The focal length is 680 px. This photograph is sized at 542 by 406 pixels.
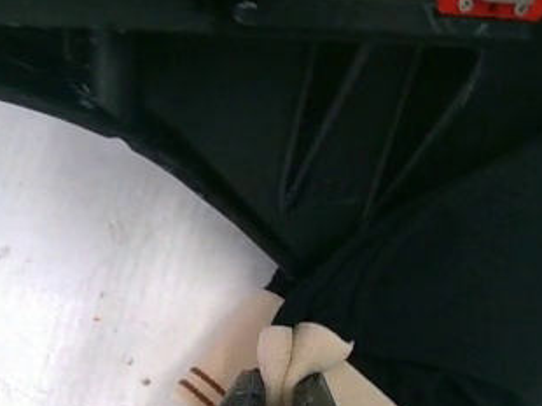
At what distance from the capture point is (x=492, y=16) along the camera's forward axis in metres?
0.10

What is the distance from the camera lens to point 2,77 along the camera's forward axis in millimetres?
93

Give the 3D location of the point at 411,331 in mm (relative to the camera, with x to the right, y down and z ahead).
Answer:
(34, 31, 160)

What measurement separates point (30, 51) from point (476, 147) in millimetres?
118

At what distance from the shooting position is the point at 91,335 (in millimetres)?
180

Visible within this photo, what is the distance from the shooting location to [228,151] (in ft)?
0.41

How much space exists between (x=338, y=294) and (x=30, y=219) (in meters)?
0.08

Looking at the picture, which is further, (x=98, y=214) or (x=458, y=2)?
(x=98, y=214)

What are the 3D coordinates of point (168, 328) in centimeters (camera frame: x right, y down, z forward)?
(-2.7, 3.3, 18.0)

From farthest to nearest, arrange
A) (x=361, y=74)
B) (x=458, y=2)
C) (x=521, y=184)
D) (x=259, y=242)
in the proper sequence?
(x=521, y=184)
(x=259, y=242)
(x=361, y=74)
(x=458, y=2)

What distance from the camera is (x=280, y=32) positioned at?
92mm

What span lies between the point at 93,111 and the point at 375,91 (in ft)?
0.16

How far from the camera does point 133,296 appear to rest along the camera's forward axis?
0.18 metres

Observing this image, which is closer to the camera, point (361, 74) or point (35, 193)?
point (361, 74)

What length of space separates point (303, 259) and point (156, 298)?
47 mm

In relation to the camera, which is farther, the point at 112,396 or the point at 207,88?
the point at 112,396

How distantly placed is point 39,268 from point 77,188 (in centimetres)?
2.3

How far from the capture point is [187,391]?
0.18m

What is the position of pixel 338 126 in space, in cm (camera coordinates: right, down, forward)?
(1.3, -1.4, 12.7)

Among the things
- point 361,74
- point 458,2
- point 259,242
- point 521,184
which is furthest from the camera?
point 521,184

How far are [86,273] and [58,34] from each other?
0.10 meters

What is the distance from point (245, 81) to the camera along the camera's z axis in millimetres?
115

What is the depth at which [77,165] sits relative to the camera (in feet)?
0.59
